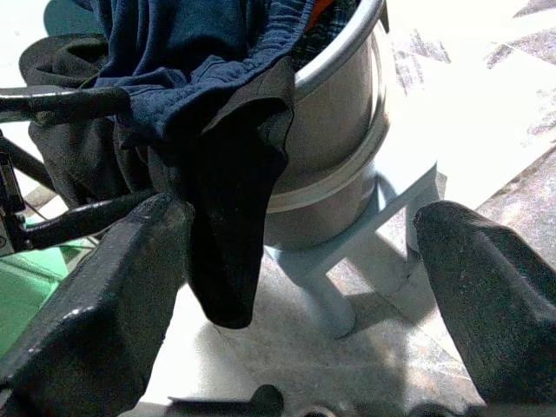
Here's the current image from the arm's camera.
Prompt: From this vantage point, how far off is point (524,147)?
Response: 0.736 m

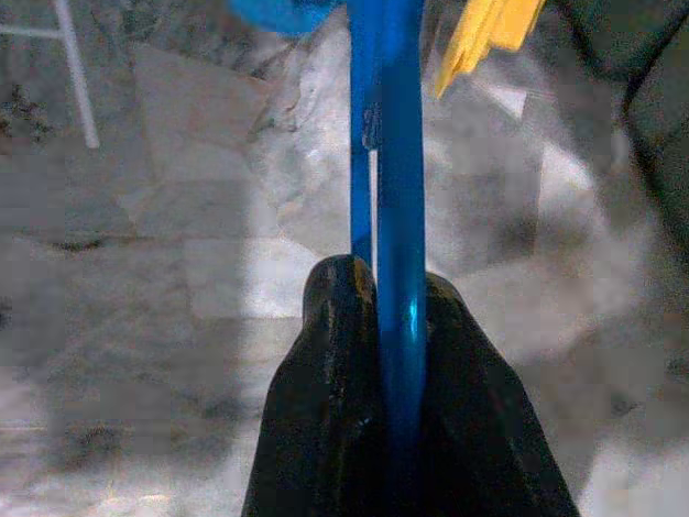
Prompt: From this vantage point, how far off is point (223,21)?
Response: 1.009 m

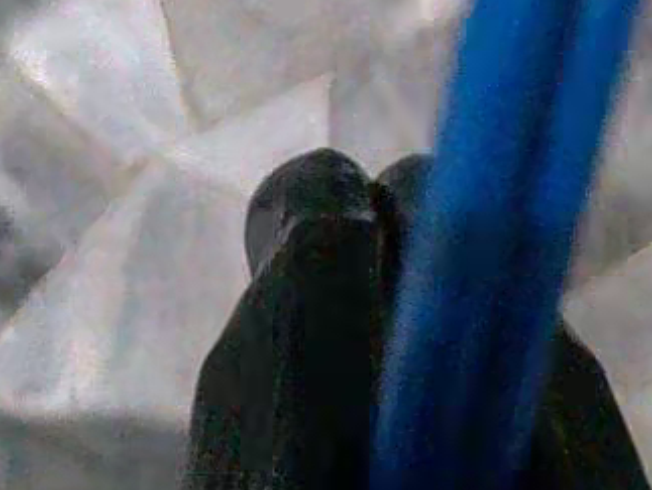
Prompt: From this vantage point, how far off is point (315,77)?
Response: 0.780 m

